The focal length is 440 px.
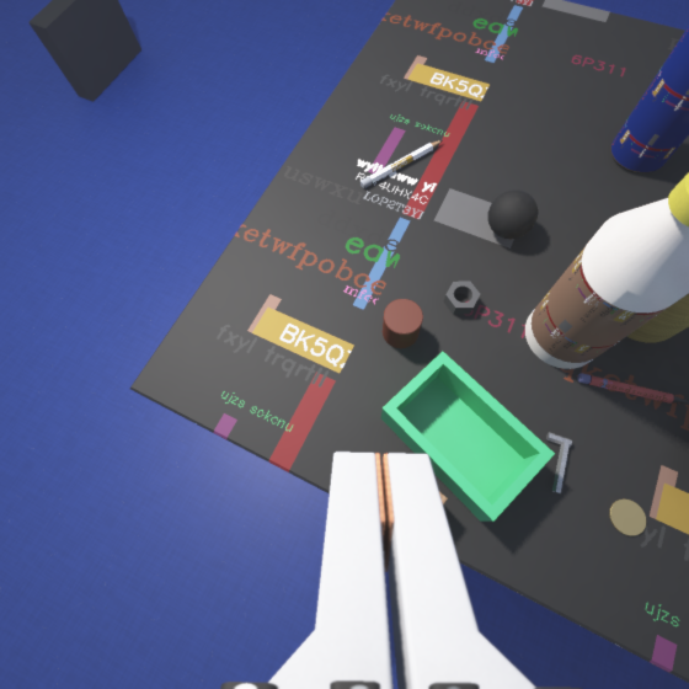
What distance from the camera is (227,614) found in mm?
931

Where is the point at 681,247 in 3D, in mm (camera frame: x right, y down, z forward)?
(175, -50, 229)

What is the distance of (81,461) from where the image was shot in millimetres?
1064

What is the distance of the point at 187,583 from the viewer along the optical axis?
95.6 centimetres

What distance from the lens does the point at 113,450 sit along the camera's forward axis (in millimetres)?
1070

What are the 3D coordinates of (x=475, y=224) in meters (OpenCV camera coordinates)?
(0.126, -0.116, 0.422)

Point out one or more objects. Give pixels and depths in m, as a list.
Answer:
- tray (466, 437): 0.346 m
- coin (628, 517): 0.321 m
- cylinder (401, 322): 0.352 m
- nut (465, 290): 0.389 m
- pen (630, 389): 0.350 m
- hex key (561, 459): 0.334 m

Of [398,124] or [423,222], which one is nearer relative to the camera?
[423,222]

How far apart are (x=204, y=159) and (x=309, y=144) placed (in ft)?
3.57

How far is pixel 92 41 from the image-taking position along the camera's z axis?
142.9cm

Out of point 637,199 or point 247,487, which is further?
point 247,487

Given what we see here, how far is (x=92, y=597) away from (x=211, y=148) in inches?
50.30

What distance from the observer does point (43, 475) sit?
105.6 cm

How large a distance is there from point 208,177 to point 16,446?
911mm

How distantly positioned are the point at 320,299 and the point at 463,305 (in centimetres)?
12.6

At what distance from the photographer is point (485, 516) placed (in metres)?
0.30

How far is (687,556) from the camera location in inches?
12.27
